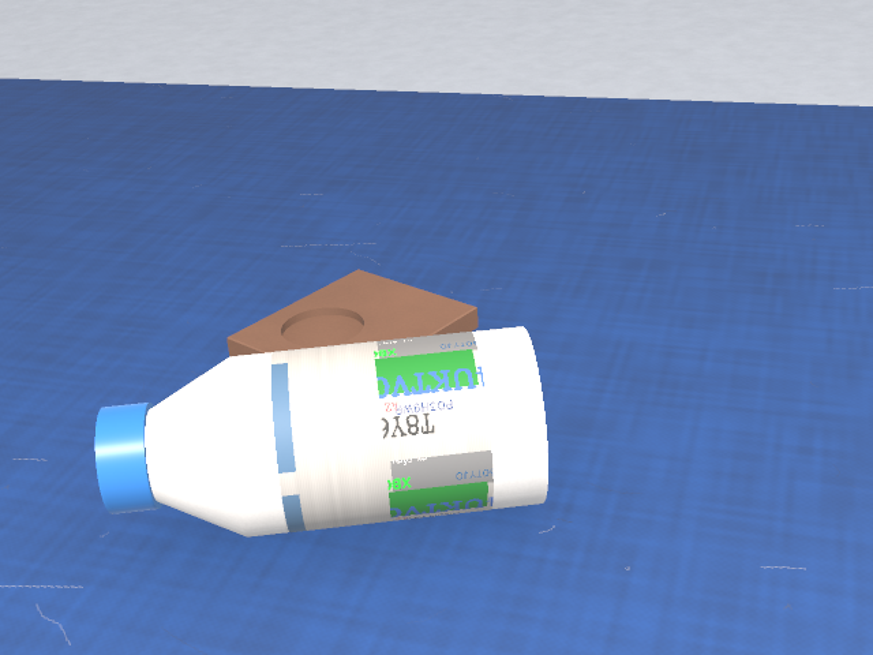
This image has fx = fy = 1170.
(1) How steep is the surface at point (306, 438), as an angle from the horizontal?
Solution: 58 degrees.
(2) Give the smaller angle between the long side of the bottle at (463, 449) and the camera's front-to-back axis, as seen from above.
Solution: 86 degrees.
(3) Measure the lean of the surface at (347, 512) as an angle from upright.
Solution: 24 degrees.
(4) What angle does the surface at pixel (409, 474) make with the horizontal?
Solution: 86 degrees.
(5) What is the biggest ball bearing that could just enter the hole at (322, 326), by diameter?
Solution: 3 cm.
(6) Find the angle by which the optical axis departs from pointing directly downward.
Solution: 62 degrees.
